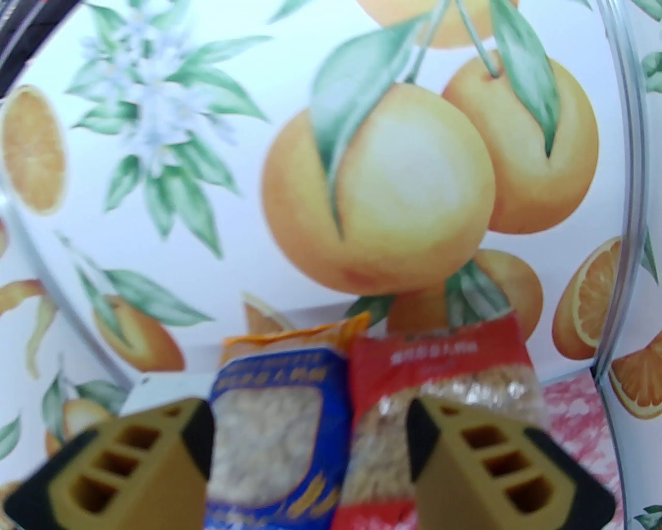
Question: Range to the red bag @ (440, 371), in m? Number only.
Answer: 0.249

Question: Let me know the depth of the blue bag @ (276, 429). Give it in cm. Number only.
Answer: 26.6

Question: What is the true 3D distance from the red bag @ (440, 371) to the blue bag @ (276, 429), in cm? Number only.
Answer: 14.4

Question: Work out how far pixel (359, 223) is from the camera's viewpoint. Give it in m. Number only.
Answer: 0.453

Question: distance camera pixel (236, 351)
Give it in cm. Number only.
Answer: 38.2

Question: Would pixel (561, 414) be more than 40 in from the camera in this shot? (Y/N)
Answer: N

